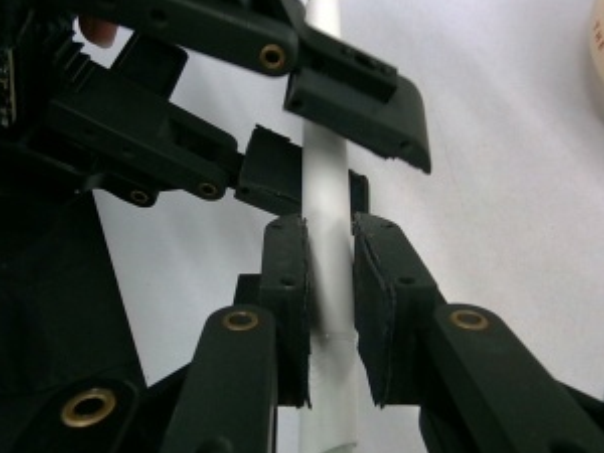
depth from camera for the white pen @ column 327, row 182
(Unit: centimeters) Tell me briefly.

About 9.6 centimetres from the camera.

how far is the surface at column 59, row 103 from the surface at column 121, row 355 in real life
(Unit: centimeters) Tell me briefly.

roughly 17.6 centimetres

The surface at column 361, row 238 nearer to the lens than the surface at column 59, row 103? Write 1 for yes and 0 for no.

1

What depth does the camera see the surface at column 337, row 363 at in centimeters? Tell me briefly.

It's 8.5 centimetres away.

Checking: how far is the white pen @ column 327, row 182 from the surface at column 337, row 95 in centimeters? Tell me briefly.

Just about 2.1 centimetres.

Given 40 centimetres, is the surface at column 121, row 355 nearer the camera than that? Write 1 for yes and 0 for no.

1

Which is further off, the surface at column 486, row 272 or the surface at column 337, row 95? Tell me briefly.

That's the surface at column 486, row 272.

